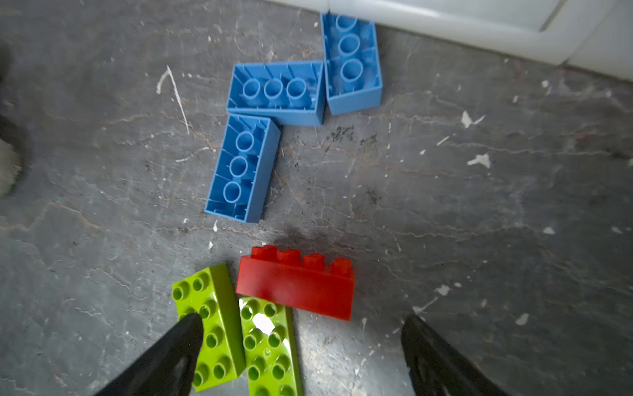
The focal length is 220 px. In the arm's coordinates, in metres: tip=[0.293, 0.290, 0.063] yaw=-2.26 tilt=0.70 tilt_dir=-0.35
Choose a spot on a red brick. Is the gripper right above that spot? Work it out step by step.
Red brick: pixel (295, 287)
Spot straight below the gripper: (310, 311)
Gap right in the image ~ -0.007 m
Gap up in the image ~ 0.011 m
Image right, in the arm's axes = (cos(yaw), sin(yaw)) = (cos(-2.26), sin(-2.26)) = (-0.636, -0.772)
Image up, in the arm's axes = (-sin(yaw), cos(yaw)) = (0.772, -0.636)
Move = gap right * image right + gap up * image up = -0.007 * (-0.636, -0.772) + 0.011 * (0.772, -0.636) = (0.013, -0.002) m
Target = tip + move = (0.293, 0.290) + (0.013, -0.002) = (0.306, 0.288) m
Length of the move = sqrt(0.013**2 + (-0.002)**2) = 0.013 m
Lined up (within 0.02 m)? 0.013 < 0.02, so yes
